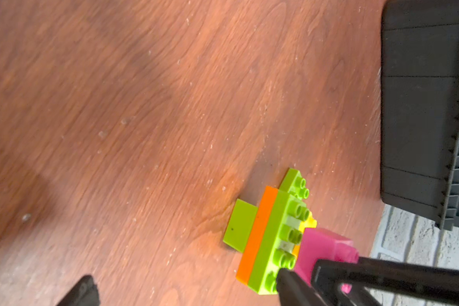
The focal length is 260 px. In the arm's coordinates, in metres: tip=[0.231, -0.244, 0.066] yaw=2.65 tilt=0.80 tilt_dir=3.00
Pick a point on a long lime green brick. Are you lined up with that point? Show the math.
Long lime green brick: at (281, 237)
Where the gripper would land if lowered straight down: (117, 222)
Offset right in the image ≈ 0.097 m
Offset up in the image ≈ -0.033 m
Image right, in the arm's axes = (cos(yaw), sin(yaw)) = (cos(2.65), sin(2.65)) = (-0.882, 0.472)
Image up, in the arm's axes = (-sin(yaw), cos(yaw)) = (-0.472, -0.882)
Move = offset right · image right + offset up · image up = 0.097 · (-0.882, 0.472) + (-0.033) · (-0.472, -0.882) = (-0.070, 0.075) m
New position = tip + move = (0.231, -0.244) + (-0.070, 0.075) = (0.161, -0.169) m
Distance to move = √((-0.070)² + 0.075²) = 0.103 m
Lined up (within 0.02 m)? 0.103 ≥ 0.02, so no
